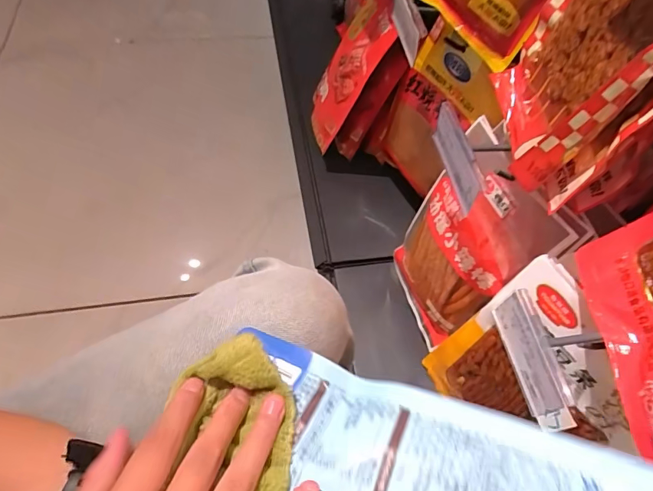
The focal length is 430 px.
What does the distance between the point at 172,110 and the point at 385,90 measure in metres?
0.898

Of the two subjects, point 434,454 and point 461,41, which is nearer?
point 434,454

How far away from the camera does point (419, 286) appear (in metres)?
0.588

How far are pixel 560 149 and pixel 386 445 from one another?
0.247 meters

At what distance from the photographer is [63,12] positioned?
1.376 metres

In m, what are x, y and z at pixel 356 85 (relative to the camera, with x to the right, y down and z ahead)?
(0.044, -0.234, 0.635)

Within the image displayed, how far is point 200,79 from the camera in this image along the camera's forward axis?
1.330 metres

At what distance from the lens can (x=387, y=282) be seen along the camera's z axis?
26.96 inches

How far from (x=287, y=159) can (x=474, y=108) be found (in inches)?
36.38

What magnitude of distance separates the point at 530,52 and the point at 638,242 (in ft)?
0.628

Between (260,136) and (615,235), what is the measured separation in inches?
47.19

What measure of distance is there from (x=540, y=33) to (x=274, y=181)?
3.653 ft

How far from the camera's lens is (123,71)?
1.293 meters

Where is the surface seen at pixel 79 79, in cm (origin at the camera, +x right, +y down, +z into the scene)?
(-76.0, -51.0, 133.5)

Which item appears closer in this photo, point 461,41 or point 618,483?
point 618,483

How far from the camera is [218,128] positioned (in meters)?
1.390

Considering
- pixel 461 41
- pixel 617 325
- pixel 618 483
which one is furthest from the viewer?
pixel 461 41

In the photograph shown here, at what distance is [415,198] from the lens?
28.56 inches

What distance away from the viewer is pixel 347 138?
75.8cm

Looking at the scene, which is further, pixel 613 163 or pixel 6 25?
pixel 6 25

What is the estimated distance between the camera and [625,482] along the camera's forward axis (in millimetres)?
184

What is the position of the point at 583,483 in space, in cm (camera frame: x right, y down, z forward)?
(11.2, 10.4, 18.9)

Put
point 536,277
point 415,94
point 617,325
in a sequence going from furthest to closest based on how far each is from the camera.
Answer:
point 415,94
point 536,277
point 617,325
